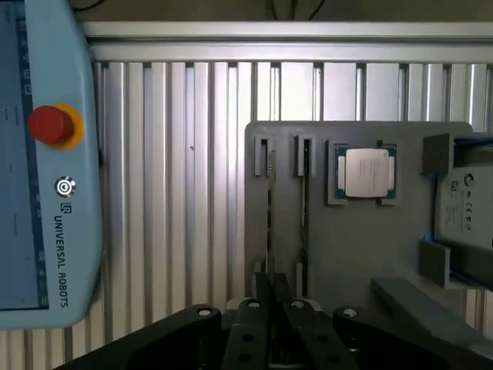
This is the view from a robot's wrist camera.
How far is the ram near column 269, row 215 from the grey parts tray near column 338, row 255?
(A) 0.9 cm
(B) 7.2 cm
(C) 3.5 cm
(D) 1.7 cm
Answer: B
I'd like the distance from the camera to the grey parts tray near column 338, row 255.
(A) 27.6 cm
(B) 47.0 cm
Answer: A
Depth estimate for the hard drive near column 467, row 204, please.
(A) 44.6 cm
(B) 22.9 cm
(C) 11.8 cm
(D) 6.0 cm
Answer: B
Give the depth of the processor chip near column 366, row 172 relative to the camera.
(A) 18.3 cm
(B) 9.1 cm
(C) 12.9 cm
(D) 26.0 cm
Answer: D
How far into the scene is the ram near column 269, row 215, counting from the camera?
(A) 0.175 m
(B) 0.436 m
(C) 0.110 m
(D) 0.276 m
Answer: D
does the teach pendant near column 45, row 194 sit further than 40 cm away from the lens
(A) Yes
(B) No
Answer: B
